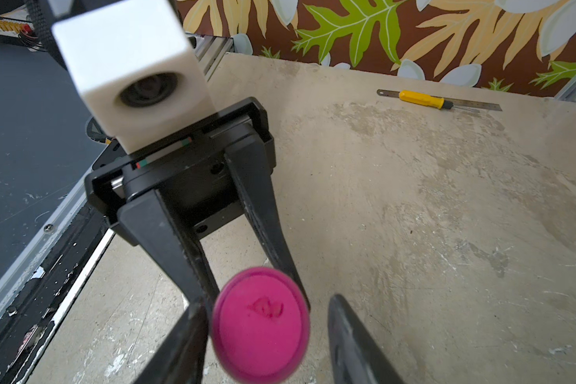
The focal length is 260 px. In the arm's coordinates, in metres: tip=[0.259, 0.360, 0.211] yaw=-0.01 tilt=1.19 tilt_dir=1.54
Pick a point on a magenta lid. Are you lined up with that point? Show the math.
Magenta lid: at (261, 326)
Where the gripper would land if it went straight down: (267, 310)
Gap right in the picture ≈ -0.003 m
Gap up in the picture ≈ -0.006 m
Picture right, in the arm's axes = (cos(yaw), sin(yaw)) = (cos(-0.01), sin(-0.01)) = (1.000, -0.010)
Picture up, in the arm's axes = (-sin(yaw), cos(yaw)) = (0.010, 1.000)
Move = gap right · picture right + gap up · picture up = -0.003 · (1.000, -0.010) + (-0.006) · (0.010, 1.000) = (-0.003, -0.006) m
Target = tip + move = (0.259, 0.360) + (-0.003, -0.006) = (0.256, 0.354) m
Distance to move = √((-0.003)² + (-0.006)²) = 0.007 m
Lined up (within 0.02 m)? 0.007 < 0.02, so yes
